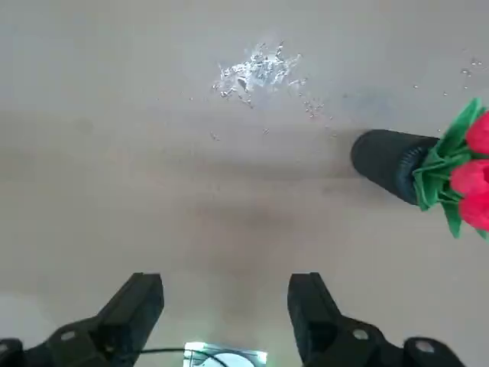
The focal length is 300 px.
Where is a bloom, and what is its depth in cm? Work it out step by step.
Pixel: (472, 206)
Endpoints: (473, 194), (473, 227)
Size in the image = 227 - 194 = 33 px
Physical size: about 3.1 cm
Depth = focal length * physical size / size in the image = 300 * 3.1 / 33 = 28.2 cm
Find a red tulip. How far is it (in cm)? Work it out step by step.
Pixel: (469, 179)
Endpoints: (469, 161), (469, 193)
Size in the image = 193 - 161 = 32 px
Physical size: about 3.1 cm
Depth = focal length * physical size / size in the image = 300 * 3.1 / 32 = 29.1 cm
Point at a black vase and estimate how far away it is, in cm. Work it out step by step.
Pixel: (386, 156)
Endpoints: (381, 185), (398, 132)
Size in the image = sqrt((398 - 381)^2 + (185 - 132)^2) = 56 px
Physical size: about 8.7 cm
Depth = focal length * physical size / size in the image = 300 * 8.7 / 56 = 46.6 cm
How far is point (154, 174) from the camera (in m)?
0.599
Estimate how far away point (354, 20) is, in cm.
52.2
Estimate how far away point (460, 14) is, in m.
0.517
